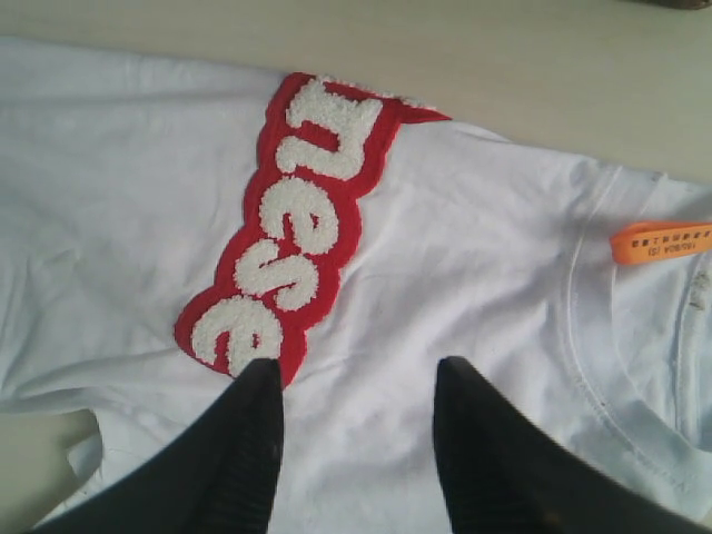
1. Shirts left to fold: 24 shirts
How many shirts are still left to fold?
There are 24 shirts left to fold.
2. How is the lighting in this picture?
Fairly dim and even
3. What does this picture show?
A white shirt with fuzzy white letters on a red patch lies on a pale surface, with an orange object near its neckline and two dark gripper fingers in front.
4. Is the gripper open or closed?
The gripper is open, with a gap between its two fingers.
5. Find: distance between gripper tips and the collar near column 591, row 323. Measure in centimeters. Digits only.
16.7
